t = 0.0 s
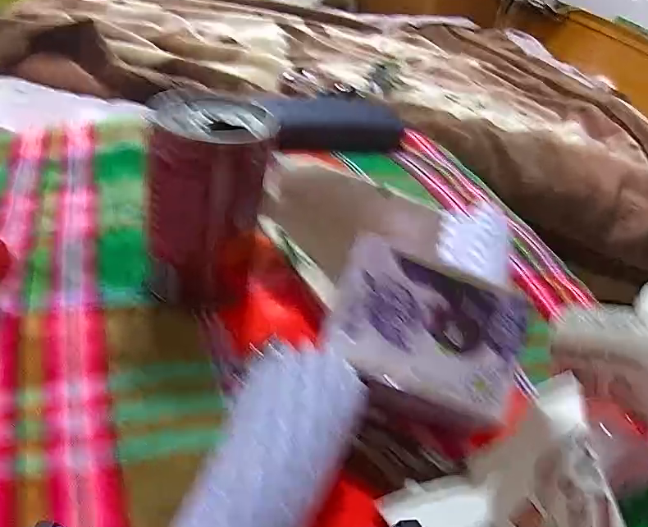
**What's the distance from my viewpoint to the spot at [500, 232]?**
About 28 centimetres.

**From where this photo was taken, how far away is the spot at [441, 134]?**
It's 70 centimetres away.

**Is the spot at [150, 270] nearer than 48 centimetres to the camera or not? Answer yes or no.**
Yes

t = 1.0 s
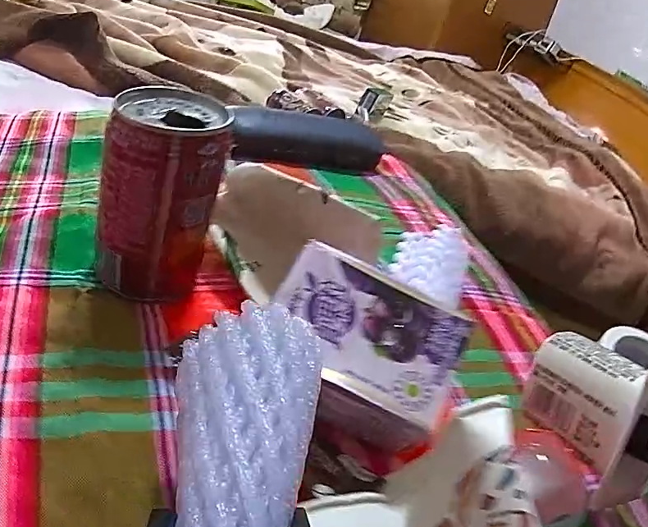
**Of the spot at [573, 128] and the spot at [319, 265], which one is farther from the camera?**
The spot at [573, 128] is the farther one.

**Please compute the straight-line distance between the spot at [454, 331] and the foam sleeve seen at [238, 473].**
Just about 10 centimetres.

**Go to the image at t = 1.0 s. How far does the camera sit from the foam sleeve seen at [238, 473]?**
That's 10 centimetres.

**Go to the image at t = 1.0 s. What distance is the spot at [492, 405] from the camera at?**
Roughly 14 centimetres.

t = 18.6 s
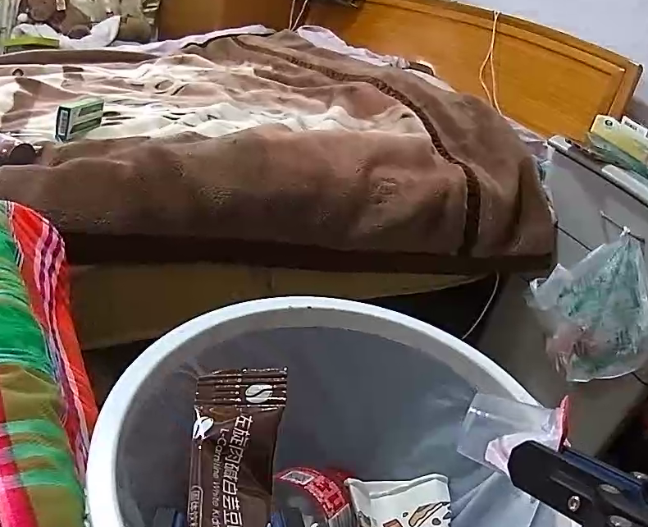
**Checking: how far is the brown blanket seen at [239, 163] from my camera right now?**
66 centimetres from the camera.

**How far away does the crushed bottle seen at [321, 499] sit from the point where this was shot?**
Roughly 24 centimetres.

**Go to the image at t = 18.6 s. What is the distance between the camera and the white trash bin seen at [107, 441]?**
Somewhere near 18 centimetres.

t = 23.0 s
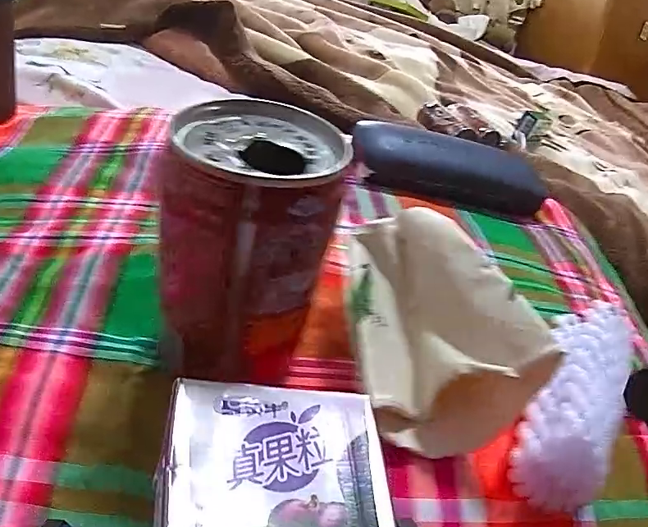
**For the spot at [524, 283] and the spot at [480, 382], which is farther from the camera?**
the spot at [524, 283]

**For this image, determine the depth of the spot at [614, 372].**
Estimated at 17 centimetres.

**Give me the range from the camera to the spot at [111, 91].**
Roughly 53 centimetres.

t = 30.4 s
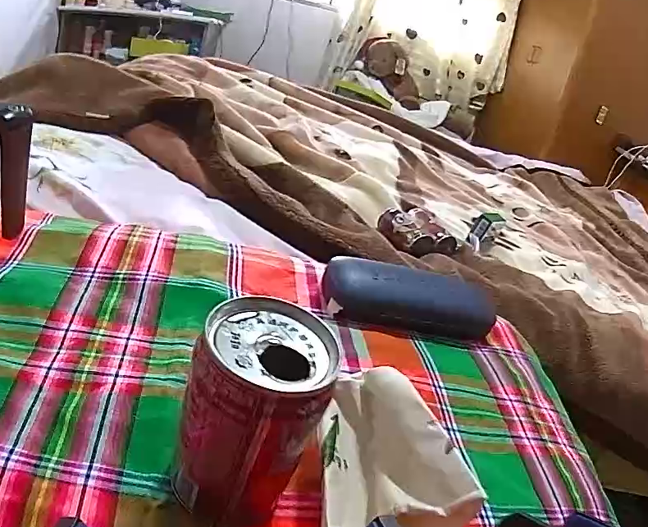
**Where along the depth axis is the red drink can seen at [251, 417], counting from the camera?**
It's 15 centimetres away.

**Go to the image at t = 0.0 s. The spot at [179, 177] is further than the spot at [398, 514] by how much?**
It's 3 centimetres farther away.

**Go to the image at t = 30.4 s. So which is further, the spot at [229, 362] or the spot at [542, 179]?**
My answer is the spot at [542, 179].

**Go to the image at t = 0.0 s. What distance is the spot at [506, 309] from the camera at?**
Roughly 18 centimetres.

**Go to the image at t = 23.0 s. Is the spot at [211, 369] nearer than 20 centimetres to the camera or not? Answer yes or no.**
Yes

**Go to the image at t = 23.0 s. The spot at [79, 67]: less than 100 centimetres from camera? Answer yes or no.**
Yes

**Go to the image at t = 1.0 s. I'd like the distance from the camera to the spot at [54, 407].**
Its depth is about 15 centimetres.

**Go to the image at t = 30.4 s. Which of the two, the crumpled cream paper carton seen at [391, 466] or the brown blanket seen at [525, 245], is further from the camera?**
My answer is the brown blanket.

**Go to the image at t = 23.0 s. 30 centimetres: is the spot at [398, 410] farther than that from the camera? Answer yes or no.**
No

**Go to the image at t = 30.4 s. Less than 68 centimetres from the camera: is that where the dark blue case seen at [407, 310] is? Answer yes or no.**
Yes

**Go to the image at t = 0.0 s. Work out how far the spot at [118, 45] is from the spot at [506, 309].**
Somewhere around 82 centimetres.

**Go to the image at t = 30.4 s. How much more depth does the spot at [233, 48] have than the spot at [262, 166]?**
Depth difference is 171 centimetres.

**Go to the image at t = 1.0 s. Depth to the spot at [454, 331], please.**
I'd estimate 18 centimetres.

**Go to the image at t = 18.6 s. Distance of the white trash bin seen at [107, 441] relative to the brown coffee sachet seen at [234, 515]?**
approx 11 centimetres

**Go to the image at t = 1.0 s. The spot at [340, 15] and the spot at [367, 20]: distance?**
Roughly 25 centimetres in a straight line.

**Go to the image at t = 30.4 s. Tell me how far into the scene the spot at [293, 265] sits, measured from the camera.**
It's about 40 centimetres away.

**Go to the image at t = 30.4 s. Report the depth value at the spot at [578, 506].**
Maybe 25 centimetres.

